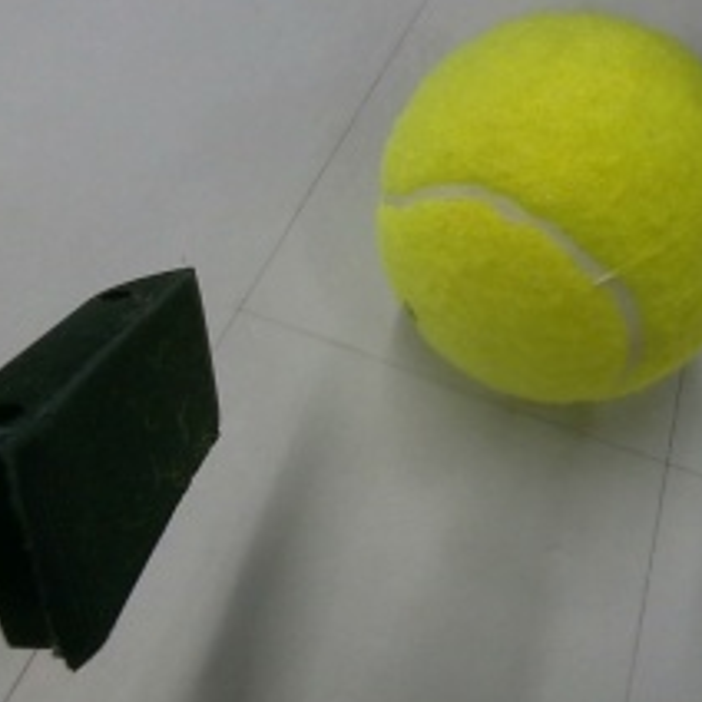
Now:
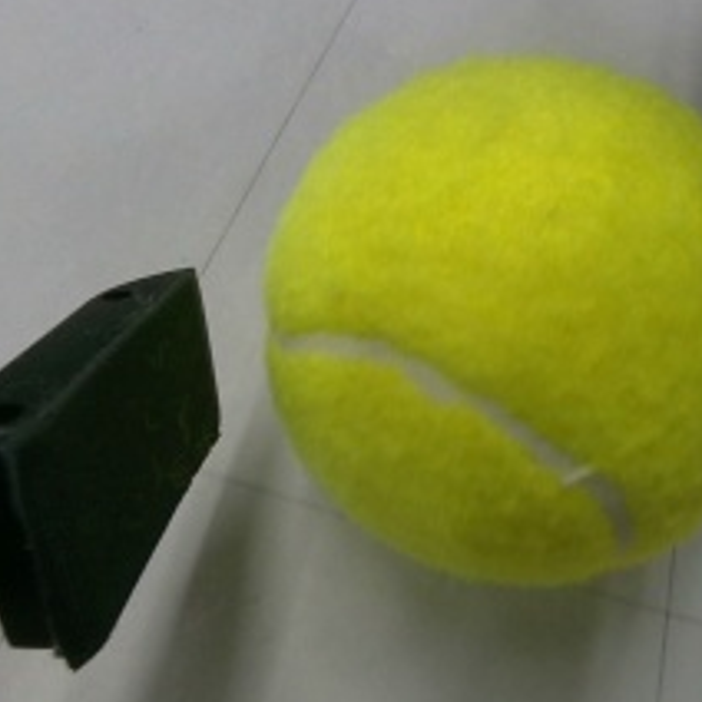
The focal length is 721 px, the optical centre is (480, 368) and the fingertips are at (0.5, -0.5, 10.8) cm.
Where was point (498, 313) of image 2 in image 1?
[556, 161]
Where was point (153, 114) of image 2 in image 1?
[269, 75]
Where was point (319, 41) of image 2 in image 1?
[399, 26]
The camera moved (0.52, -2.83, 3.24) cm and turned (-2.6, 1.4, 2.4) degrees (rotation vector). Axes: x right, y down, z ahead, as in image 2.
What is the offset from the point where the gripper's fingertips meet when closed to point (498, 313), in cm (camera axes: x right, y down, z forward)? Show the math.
In image 1: (556, 161)
Lens distortion: small
Without the rotation = (556, 161) rotated by (2.6, -1.4, -2.4) degrees = (530, 123)
Disparity in y = 123 - 313 = -190 px
Pixels from centre = 123 - 368 = -245 px
Depth = (focal length × move down - pixels from centre × move ahead) / disparity = (721 × (-2.83) - (-245) × 3.24) / (-190) = (-2040.43 - (-793.8)) / (-190) = -1246.63 / (-190) = 6.6 cm
Right of the camera = (x - centre x) × depth / focal length = (498 - 480) × 6.6 / 721 = 0.2 cm
Down from the camera = (y - centre y) × depth / focal length = (313 - 368) × 6.6 / 721 = -0.5 cm
From the fingertips = (right, down, depth) - fingertips = (0.2, -0.5, 6.6) - (0.5, -0.5, 10.8) = (-0.3, 0.0, -4.2) cm
Between the fingers? maybe
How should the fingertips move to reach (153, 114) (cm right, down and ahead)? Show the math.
In image 1: (269, 75)
Lens distortion: small
Without the rotation = (269, 75) rotated by (2.6, -1.4, -2.4) degrees = (232, 43)
Disparity in x = 232 - 153 = 79 px
Pixels from centre = 232 - 480 = -248 px
Depth = (focal length × move right - pixels from centre × move ahead) / disparity = (721 × 0.52 - (-248) × 3.24) / 79 = (374.92 - (-803.52)) / 79 = 1178.44 / 79 = 14.9 cm
Right of the camera = (x - centre x) × depth / focal length = (153 - 480) × 14.9 / 721 = -6.8 cm
Down from the camera = (y - centre y) × depth / focal length = (114 - 368) × 14.9 / 721 = -5.2 cm
From the fingertips = (right, down, depth) - fingertips = (-6.8, -5.2, 14.9) - (0.5, -0.5, 10.8) = (-7.3, -4.7, 4.1) cm
Between the fingers? no
